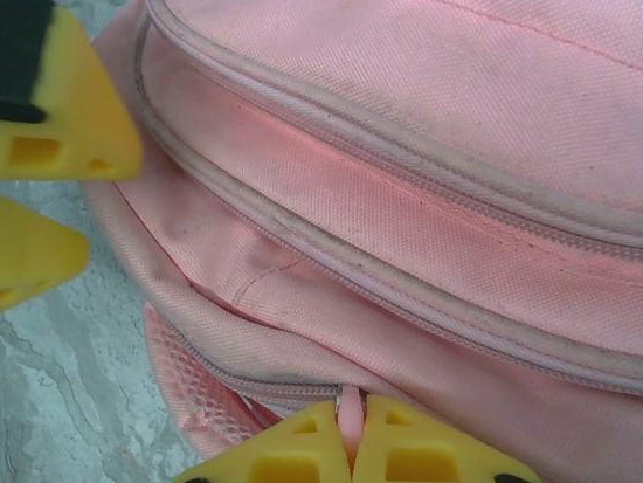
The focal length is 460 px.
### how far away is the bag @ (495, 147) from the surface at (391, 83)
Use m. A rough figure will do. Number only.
0.03

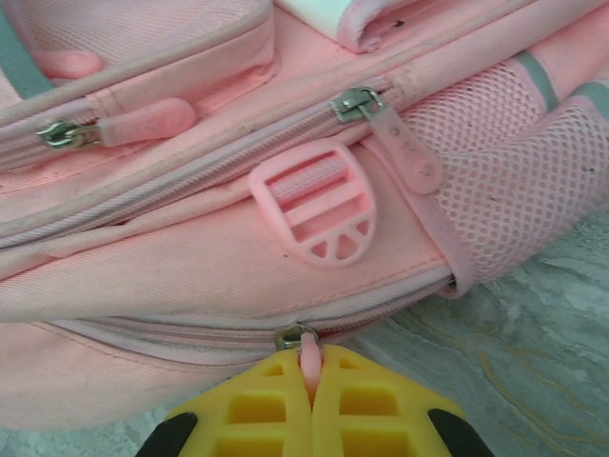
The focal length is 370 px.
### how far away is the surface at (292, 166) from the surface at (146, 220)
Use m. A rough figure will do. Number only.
0.05

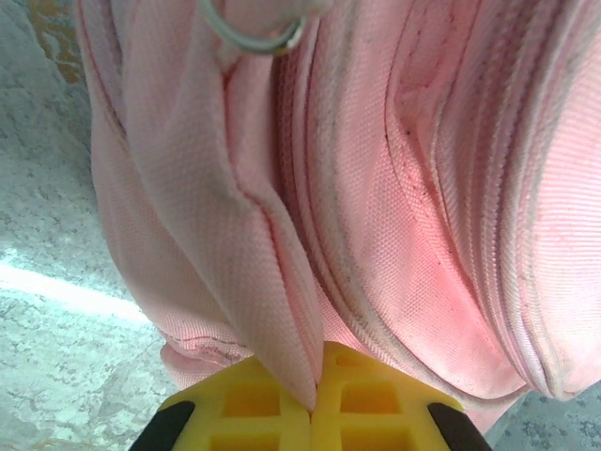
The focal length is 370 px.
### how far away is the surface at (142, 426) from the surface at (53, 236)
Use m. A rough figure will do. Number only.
0.10

